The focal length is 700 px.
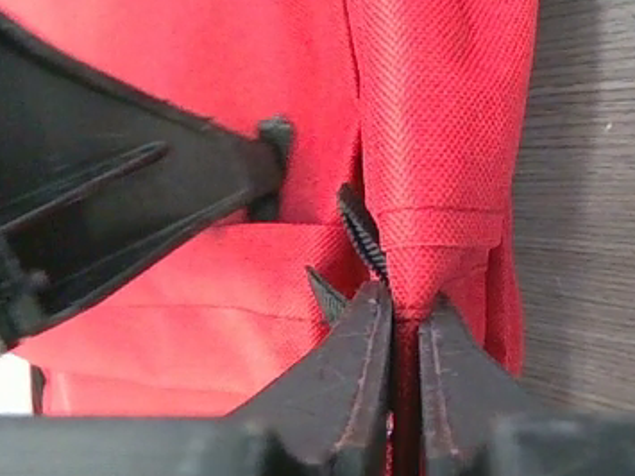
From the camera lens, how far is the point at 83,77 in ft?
0.533

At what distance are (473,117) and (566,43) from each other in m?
0.125

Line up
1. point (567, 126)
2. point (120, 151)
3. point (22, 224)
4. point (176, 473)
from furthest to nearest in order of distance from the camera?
point (567, 126)
point (120, 151)
point (22, 224)
point (176, 473)

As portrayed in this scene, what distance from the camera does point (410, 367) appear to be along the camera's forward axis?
116mm

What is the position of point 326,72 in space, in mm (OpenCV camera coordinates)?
(3, -44, 185)

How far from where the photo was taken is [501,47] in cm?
13.5

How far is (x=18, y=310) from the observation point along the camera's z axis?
150 millimetres

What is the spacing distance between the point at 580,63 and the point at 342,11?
0.311ft

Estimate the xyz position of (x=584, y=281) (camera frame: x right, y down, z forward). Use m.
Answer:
(0.089, 0.015, 0.225)

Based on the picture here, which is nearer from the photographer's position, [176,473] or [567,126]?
[176,473]

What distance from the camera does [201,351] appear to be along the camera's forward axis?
0.701ft

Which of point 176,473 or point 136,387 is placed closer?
point 176,473

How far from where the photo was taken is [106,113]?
170mm

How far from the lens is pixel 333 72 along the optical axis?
183 mm

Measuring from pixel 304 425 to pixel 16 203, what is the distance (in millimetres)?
105

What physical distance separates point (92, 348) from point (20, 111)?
0.423 ft

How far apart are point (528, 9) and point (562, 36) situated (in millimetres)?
104

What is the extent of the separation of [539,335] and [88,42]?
19.5 centimetres

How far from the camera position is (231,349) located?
202 mm

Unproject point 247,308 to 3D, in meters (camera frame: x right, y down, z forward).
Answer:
(-0.018, 0.019, 0.191)

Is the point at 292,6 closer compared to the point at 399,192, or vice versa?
the point at 399,192

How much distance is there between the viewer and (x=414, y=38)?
0.127 meters

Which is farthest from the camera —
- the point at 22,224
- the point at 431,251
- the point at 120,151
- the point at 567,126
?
the point at 567,126
